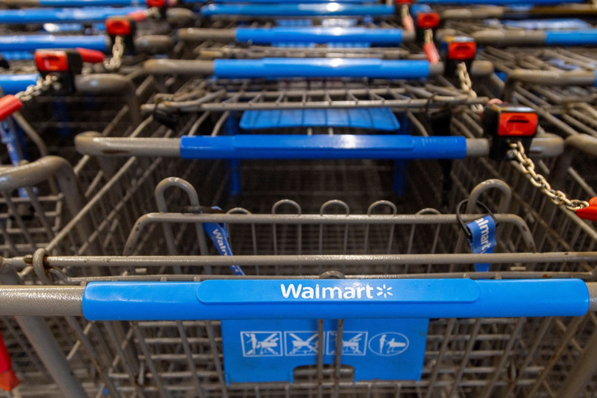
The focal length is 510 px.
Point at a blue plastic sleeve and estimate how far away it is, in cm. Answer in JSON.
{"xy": [336, 297], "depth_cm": 38.6}
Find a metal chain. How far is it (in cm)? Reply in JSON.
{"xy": [543, 180], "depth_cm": 50.9}
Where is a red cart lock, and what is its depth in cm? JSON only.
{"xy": [508, 128], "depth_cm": 55.6}
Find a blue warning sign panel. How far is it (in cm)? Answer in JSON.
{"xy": [308, 343], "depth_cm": 47.8}
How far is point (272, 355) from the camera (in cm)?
48.7
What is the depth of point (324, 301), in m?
0.385
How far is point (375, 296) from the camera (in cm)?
38.5
